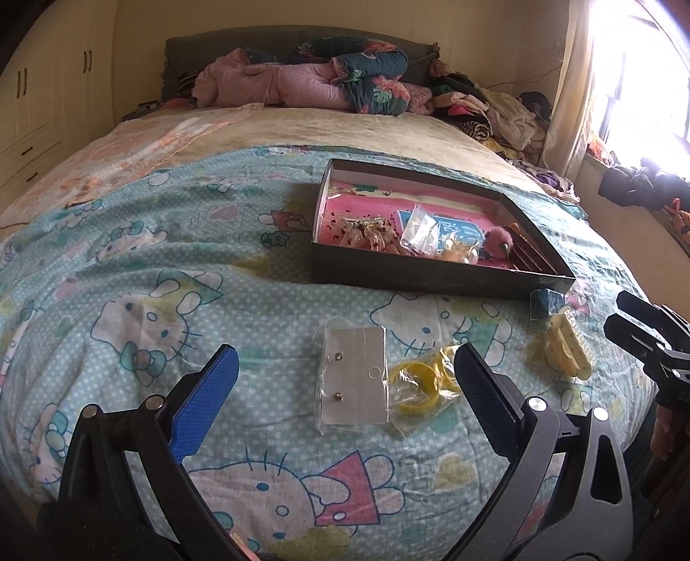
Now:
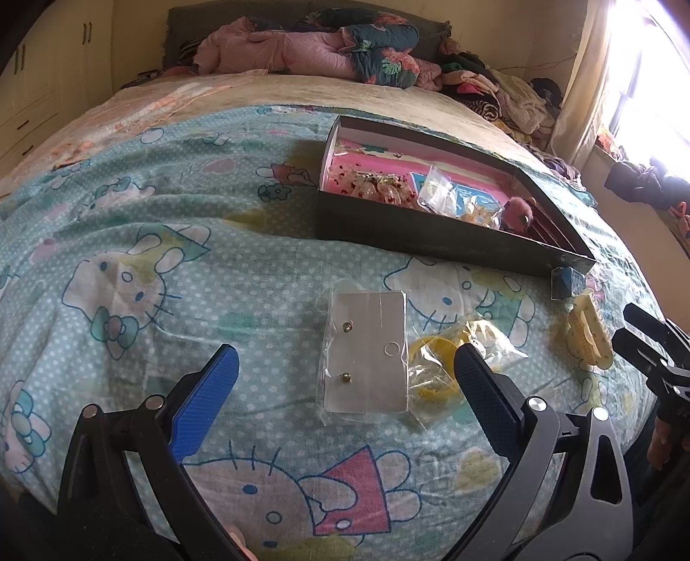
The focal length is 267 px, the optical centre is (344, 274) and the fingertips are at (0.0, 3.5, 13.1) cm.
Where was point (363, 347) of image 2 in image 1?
[351, 372]
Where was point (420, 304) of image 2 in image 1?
[401, 334]
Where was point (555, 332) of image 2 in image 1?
[533, 349]
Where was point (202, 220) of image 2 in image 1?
[214, 267]
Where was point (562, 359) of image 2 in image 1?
[540, 374]
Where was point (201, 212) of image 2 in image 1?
[212, 259]
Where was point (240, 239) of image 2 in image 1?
[248, 285]
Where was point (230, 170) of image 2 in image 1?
[235, 217]
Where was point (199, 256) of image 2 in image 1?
[214, 299]
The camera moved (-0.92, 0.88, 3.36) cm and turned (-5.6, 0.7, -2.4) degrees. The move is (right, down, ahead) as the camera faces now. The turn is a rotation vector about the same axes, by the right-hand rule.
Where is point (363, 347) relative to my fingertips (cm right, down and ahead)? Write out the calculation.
In image 1: (351, 372)
Lens distortion: small
Corrected for the turn = (351, 372) rotated by (5.6, -0.7, 2.4) degrees = (344, 343)
Parallax in x = 344 - 363 = -19 px
Pixels from centre = 344 - 344 = 0 px
Depth = (focal length · move right - pixels from centre · move ahead) / parallax = (267 · (-0.92) - 0 · 3.36) / (-19) = (-245.64 - 0) / (-19) = -245.64 / (-19) = 12.9 cm
Right of the camera = (x - centre x) · depth / focal length = (363 - 344) · 12.9 / 267 = 0.9 cm
Down from the camera = (y - centre y) · depth / focal length = (347 - 274) · 12.9 / 267 = 3.5 cm
Offset = (right, down, depth) - fingertips = (0.9, 3.5, 12.9) - (0.0, 3.5, 13.1) = (0.9, 0.0, -0.2) cm
Is that point where the fingertips would close? yes
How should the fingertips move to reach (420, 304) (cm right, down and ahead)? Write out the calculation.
In image 1: (401, 334)
Lens distortion: small
Corrected for the turn = (401, 334) rotated by (5.6, -0.7, 2.4) degrees = (395, 309)
Parallax in x = 395 - 420 = -25 px
Pixels from centre = 395 - 344 = 51 px
Depth = (focal length · move right - pixels from centre · move ahead) / parallax = (267 · (-0.92) - 51 · 3.36) / (-25) = (-245.64 - 171.36) / (-25) = -417 / (-25) = 16.7 cm
Right of the camera = (x - centre x) · depth / focal length = (420 - 344) · 16.7 / 267 = 4.8 cm
Down from the camera = (y - centre y) · depth / focal length = (304 - 274) · 16.7 / 267 = 1.9 cm
Offset = (right, down, depth) - fingertips = (4.8, 1.9, 16.7) - (0.0, 3.5, 13.1) = (4.8, -1.6, 3.6) cm
Is that point where the fingertips would close? no
